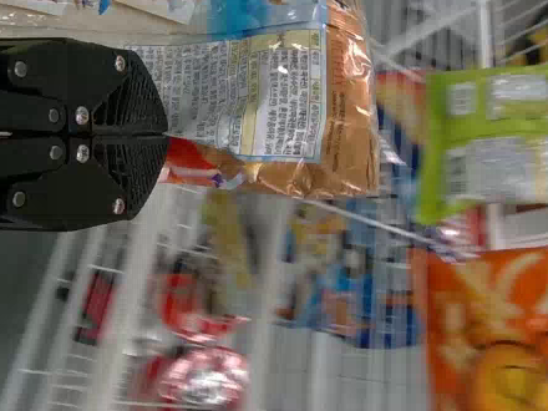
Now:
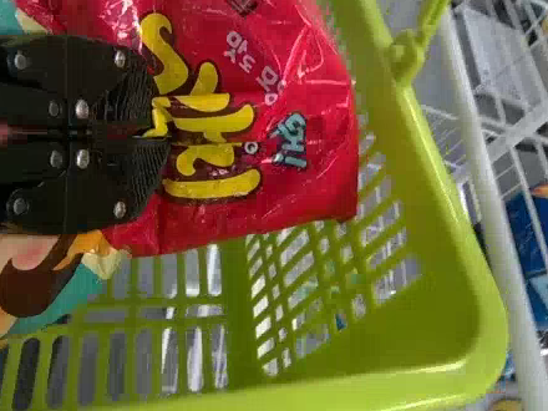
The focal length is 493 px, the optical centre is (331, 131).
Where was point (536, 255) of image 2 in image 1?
hidden
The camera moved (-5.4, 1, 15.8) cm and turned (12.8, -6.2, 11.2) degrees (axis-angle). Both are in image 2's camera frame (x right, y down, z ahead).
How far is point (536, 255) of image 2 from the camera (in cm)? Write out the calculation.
In image 1: hidden, so can't triangulate
Estimated depth ≈ 32.6 cm
